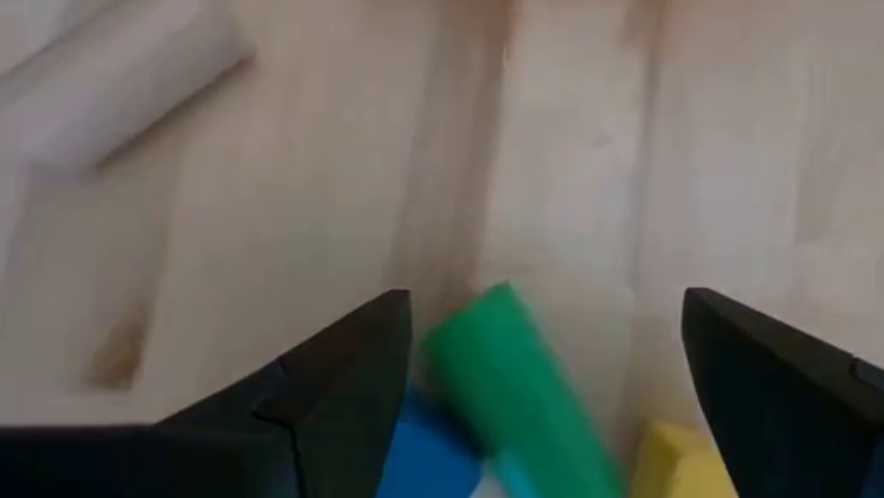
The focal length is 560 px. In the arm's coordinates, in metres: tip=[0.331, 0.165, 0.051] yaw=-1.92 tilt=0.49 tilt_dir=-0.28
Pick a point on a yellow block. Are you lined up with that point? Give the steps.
Yellow block: at (683, 469)
Spot straight below the gripper: (540, 300)
Error right in the picture ≈ 0.035 m
Error up in the picture ≈ -0.043 m
Picture right, in the arm's axes = (cos(yaw), sin(yaw)) = (cos(-1.92), sin(-1.92)) = (-0.342, -0.940)
Picture up, in the arm's axes = (-sin(yaw), cos(yaw)) = (0.940, -0.342)
Move = error right · picture right + error up · picture up = 0.035 · (-0.342, -0.940) + (-0.043) · (0.940, -0.342) = (-0.052, -0.018) m
New position = tip + move = (0.331, 0.165) + (-0.052, -0.018) = (0.279, 0.147) m
Length of the move = √((-0.052)² + (-0.018)²) = 0.055 m
Lined up (within 0.02 m)? 0.055 ≥ 0.02, so no
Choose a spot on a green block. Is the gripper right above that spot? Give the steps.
Green block: at (518, 391)
Spot straight below the gripper: (540, 300)
Error right in the picture ≈ -0.007 m
Error up in the picture ≈ -0.022 m
Picture right, in the arm's axes = (cos(yaw), sin(yaw)) = (cos(-1.92), sin(-1.92)) = (-0.342, -0.940)
Picture up, in the arm's axes = (-sin(yaw), cos(yaw)) = (0.940, -0.342)
Move = error right · picture right + error up · picture up = -0.007 · (-0.342, -0.940) + (-0.022) · (0.940, -0.342) = (-0.018, 0.014) m
New position = tip + move = (0.331, 0.165) + (-0.018, 0.014) = (0.313, 0.179) m
Length of the move = √((-0.018)² + 0.014²) = 0.023 m
Lined up (within 0.02 m)? 0.023 ≥ 0.02, so no
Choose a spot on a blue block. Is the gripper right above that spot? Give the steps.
Blue block: at (428, 454)
Spot straight below the gripper: (540, 300)
Error right in the picture ≈ -0.027 m
Error up in the picture ≈ -0.036 m
Picture right, in the arm's axes = (cos(yaw), sin(yaw)) = (cos(-1.92), sin(-1.92)) = (-0.342, -0.940)
Picture up, in the arm's axes = (-sin(yaw), cos(yaw)) = (0.940, -0.342)
Move = error right · picture right + error up · picture up = -0.027 · (-0.342, -0.940) + (-0.036) · (0.940, -0.342) = (-0.025, 0.038) m
New position = tip + move = (0.331, 0.165) + (-0.025, 0.038) = (0.306, 0.203) m
Length of the move = √((-0.025)² + 0.038²) = 0.045 m
Lined up (within 0.02 m)? 0.045 ≥ 0.02, so no
